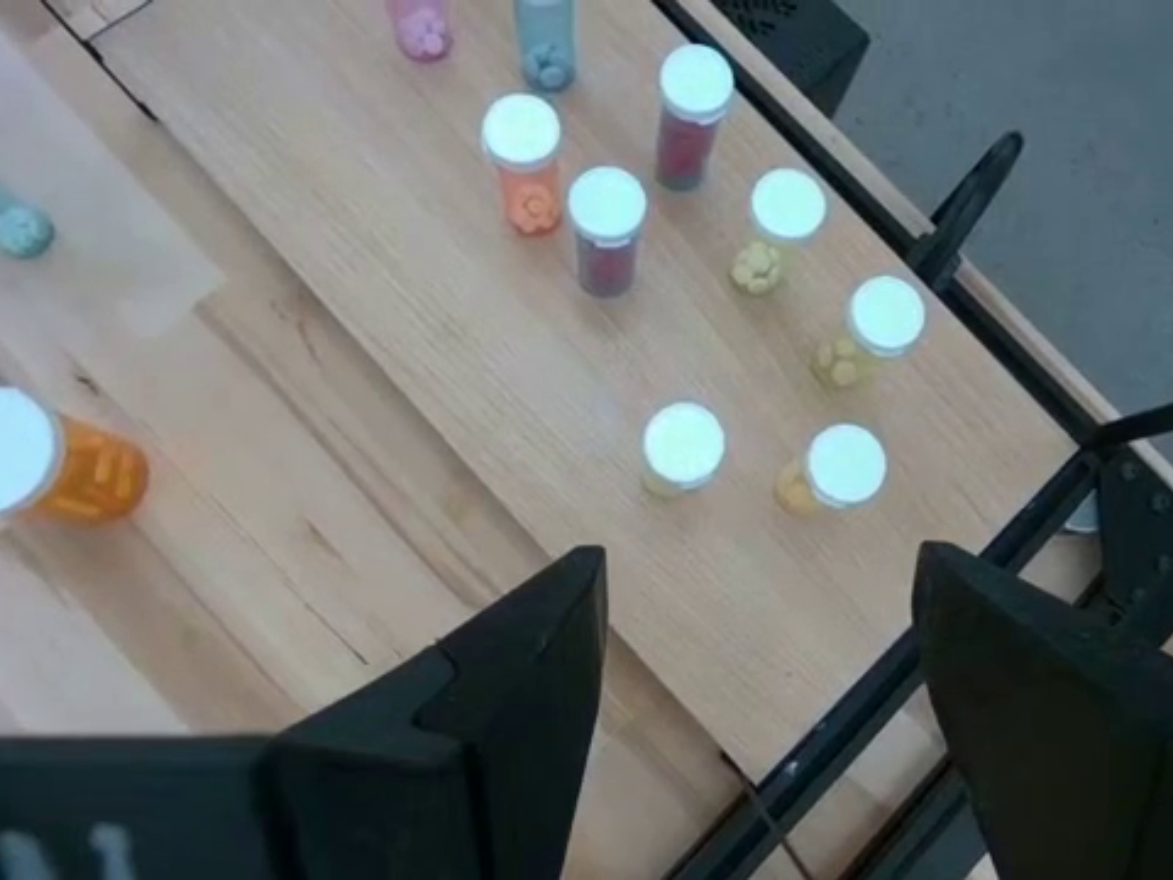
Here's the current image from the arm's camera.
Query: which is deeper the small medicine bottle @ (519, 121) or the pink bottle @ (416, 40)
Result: The pink bottle.
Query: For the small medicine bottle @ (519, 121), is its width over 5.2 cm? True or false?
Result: False.
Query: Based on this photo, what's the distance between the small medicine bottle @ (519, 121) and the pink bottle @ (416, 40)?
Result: 9.7 cm.
